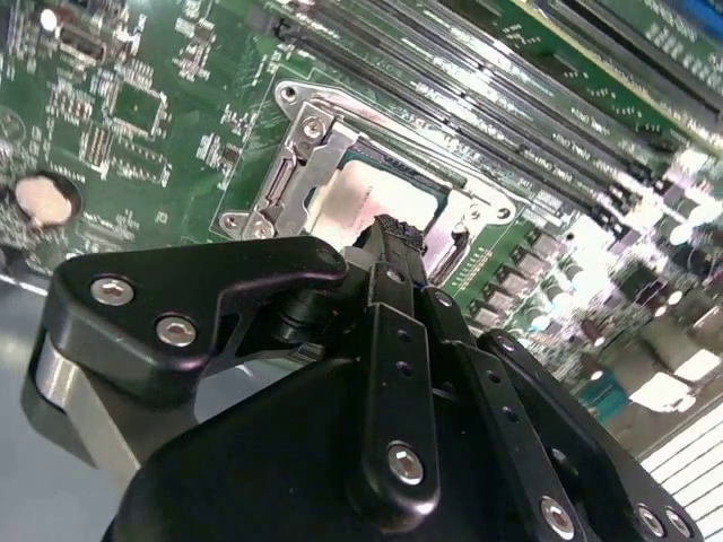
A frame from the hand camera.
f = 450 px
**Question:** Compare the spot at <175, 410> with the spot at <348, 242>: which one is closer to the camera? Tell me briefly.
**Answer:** Looks like the spot at <175, 410>.

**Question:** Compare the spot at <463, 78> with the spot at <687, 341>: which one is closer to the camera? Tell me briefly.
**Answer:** Looks like the spot at <463, 78>.

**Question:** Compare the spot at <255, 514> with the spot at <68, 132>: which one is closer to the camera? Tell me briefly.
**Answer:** Looks like the spot at <255, 514>.

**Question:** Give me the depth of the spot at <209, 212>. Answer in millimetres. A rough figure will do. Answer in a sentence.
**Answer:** Its depth is about 178 millimeters.

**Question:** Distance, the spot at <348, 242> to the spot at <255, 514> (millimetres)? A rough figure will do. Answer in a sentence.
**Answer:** I'd say 130 millimeters.

